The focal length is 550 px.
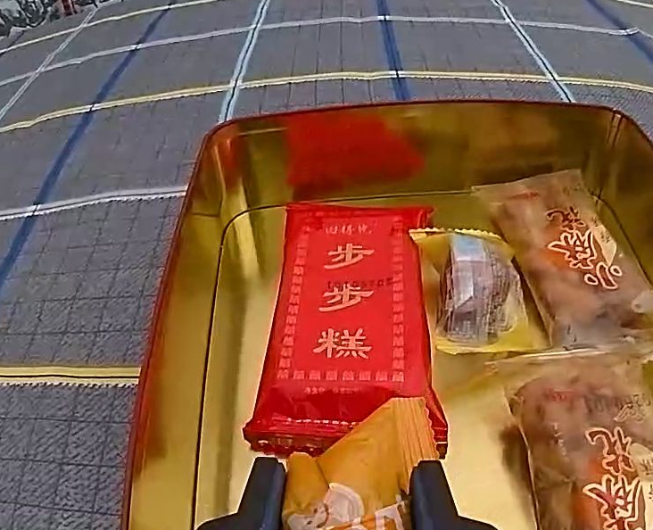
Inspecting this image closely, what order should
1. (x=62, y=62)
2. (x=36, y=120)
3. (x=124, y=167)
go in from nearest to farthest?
(x=124, y=167)
(x=36, y=120)
(x=62, y=62)

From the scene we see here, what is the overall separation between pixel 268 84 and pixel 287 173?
5.40 inches

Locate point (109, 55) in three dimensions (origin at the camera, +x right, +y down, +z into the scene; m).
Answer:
(-0.188, -0.186, 0.428)

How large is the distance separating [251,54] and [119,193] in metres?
0.166

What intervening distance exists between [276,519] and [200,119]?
0.270 meters

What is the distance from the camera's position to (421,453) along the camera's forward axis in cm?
11.9

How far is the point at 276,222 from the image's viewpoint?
0.235 metres

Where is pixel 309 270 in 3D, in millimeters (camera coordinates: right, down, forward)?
(-6, 2, 199)

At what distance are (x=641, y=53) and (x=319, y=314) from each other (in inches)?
14.22

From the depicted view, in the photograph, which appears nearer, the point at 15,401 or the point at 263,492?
the point at 263,492

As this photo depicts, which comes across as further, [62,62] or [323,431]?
[62,62]

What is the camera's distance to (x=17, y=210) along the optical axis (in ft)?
0.918

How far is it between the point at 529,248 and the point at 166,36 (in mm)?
379

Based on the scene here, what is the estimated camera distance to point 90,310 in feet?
0.712

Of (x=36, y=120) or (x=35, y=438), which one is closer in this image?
(x=35, y=438)

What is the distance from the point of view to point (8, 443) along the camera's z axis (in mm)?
175

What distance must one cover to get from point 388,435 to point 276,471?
2.9cm

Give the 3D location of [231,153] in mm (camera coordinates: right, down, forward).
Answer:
(-38, -45, 217)

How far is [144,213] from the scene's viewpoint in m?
0.259

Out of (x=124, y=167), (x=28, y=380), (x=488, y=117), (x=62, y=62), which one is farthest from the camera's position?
(x=62, y=62)

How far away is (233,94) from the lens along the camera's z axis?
338 millimetres

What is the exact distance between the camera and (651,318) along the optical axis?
17.1 cm

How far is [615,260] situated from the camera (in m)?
0.181
